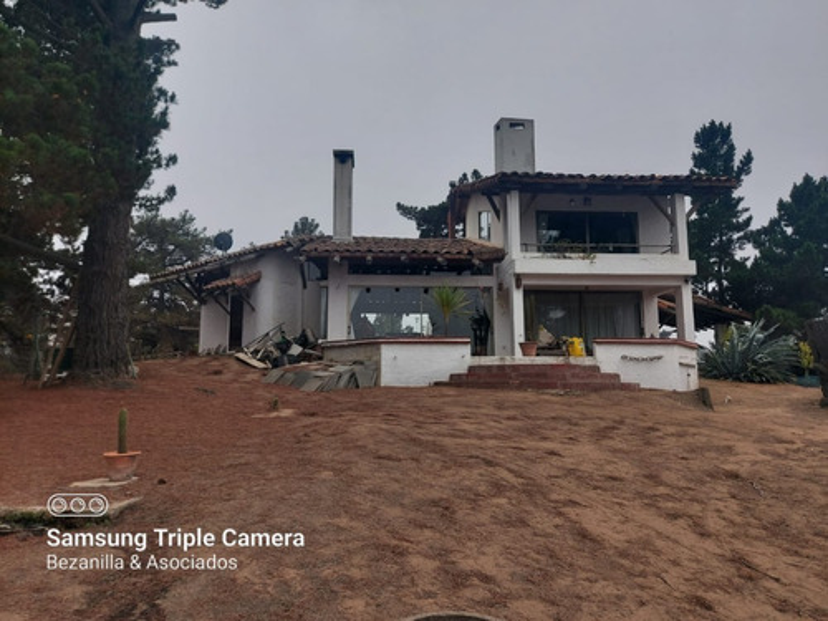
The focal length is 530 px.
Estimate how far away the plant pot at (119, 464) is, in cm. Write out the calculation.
Edges: (103, 454), (140, 454)
True size ≈ 35.2 cm
Apparent size = 140 − 103 = 37 px
Distance = focal length × true size / apparent size = 530 × 35.2 / 37 = 504.2 cm
